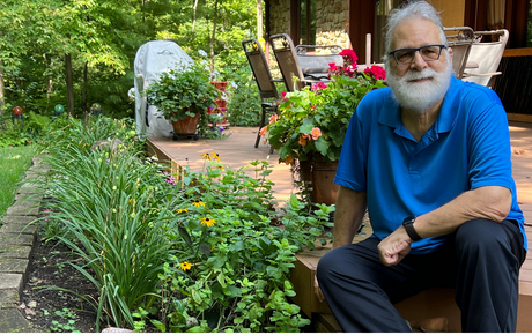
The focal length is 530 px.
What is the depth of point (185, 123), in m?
6.512
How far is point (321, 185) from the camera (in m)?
2.590
